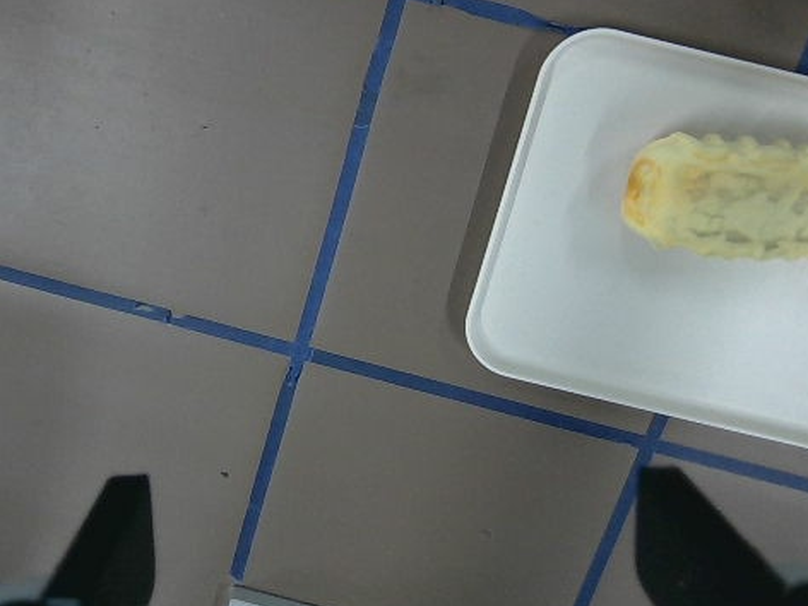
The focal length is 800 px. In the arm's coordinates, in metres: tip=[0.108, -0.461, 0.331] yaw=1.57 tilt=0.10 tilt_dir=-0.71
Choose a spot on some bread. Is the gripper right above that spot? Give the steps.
Bread: pixel (712, 196)
Spot straight below the gripper: (387, 191)
Error right in the image ≈ 0.177 m
Error up in the image ≈ 0.003 m
Image right, in the arm's axes = (cos(yaw), sin(yaw)) = (cos(1.57), sin(1.57)) = (0.001, 1.000)
Image up, in the arm's axes = (-sin(yaw), cos(yaw)) = (-1.000, 0.001)
Move = error right * image right + error up * image up = 0.177 * (0.001, 1.000) + 0.003 * (-1.000, 0.001) = (-0.003, 0.177) m
Target = tip + move = (0.108, -0.461) + (-0.003, 0.177) = (0.105, -0.284) m
Length of the move = sqrt((-0.003)^2 + 0.177^2) = 0.177 m
Lined up (within 0.02 m)? 0.177 >= 0.02, so no
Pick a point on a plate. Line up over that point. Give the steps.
Plate: pixel (750, 346)
Spot straight below the gripper: (387, 191)
Error right in the image ≈ 0.224 m
Error up in the image ≈ -0.101 m
Image right, in the arm's axes = (cos(yaw), sin(yaw)) = (cos(1.57), sin(1.57)) = (0.001, 1.000)
Image up, in the arm's axes = (-sin(yaw), cos(yaw)) = (-1.000, 0.001)
Move = error right * image right + error up * image up = 0.224 * (0.001, 1.000) + (-0.101) * (-1.000, 0.001) = (0.101, 0.224) m
Target = tip + move = (0.108, -0.461) + (0.101, 0.224) = (0.209, -0.237) m
Length of the move = sqrt(0.101^2 + 0.224^2) = 0.246 m
Already lined up (within 0.02 m)? 0.246 >= 0.02, so no
